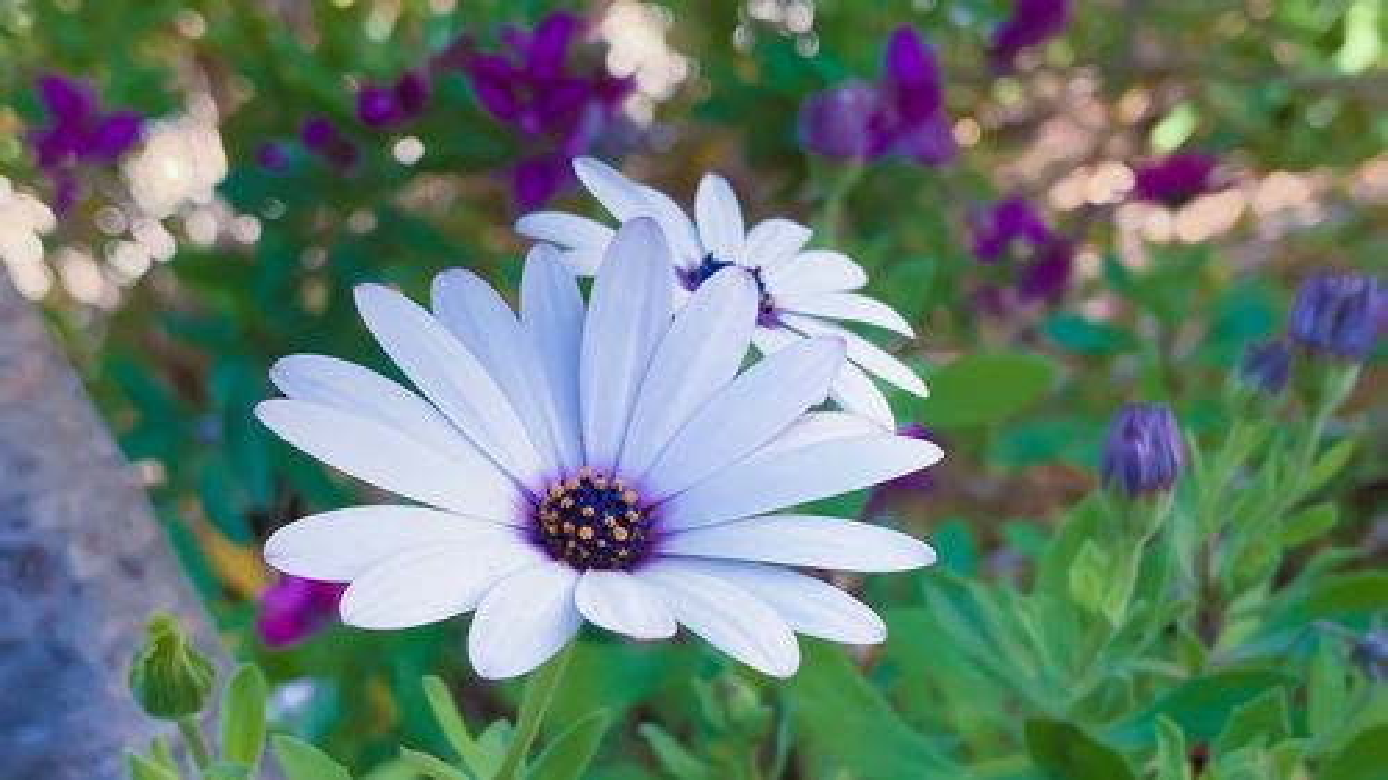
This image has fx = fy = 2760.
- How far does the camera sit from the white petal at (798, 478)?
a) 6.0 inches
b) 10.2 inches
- b
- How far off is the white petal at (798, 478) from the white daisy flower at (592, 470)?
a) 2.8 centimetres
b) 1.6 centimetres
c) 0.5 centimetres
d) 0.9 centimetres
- a
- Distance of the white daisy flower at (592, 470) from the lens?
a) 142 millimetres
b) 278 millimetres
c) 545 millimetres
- b
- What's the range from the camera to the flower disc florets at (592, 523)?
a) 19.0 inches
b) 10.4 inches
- b
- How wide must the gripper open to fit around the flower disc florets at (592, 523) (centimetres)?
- 1.1 centimetres
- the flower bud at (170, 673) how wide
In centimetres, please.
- 1.0 centimetres
